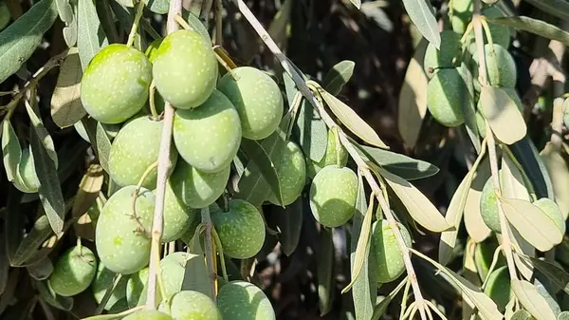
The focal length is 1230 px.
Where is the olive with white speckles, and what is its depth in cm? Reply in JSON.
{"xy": [125, 231], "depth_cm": 32.1}
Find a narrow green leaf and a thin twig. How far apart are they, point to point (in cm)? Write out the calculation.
Narrow green leaf: at (361, 247), depth ≈ 37.6 cm
Thin twig: at (209, 250), depth ≈ 34.1 cm
Offset in the image plane ≈ 4.5 cm
Depth offset = 37.6 − 34.1 = 3.5 cm
Distance = √(offset in the image plane² + depth offset²) = √(4.5² + 3.5²) = 5.7 cm
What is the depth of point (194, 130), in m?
0.321
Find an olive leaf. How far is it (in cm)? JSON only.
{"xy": [412, 97], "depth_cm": 55.1}
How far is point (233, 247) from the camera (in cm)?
36.8
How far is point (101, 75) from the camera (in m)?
0.341
